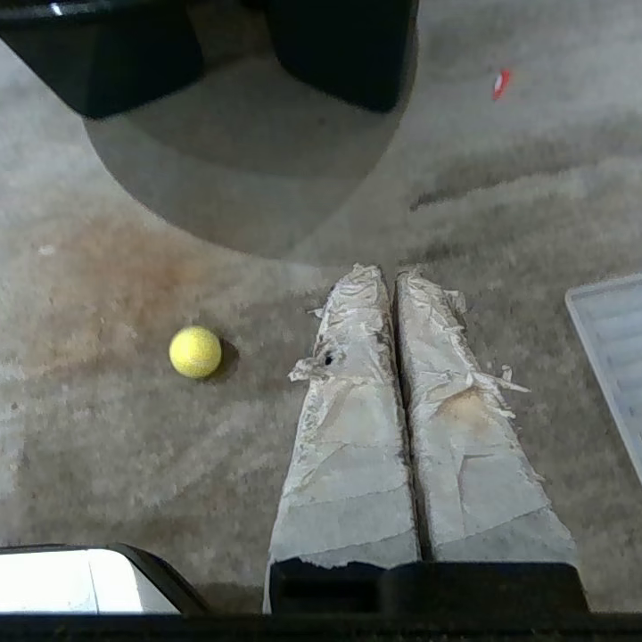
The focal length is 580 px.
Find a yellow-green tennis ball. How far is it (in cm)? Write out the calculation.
Location: (193, 350)
Opposite edges: (169, 352), (221, 352)
Size in the image = 221 - 169 = 52 px
Real size: about 6.6 cm
Depth = focal length * real size / size in the image = 580 * 6.6 / 52 = 73.6 cm
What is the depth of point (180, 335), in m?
0.75
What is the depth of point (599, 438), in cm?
68.2
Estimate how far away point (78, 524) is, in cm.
71.3
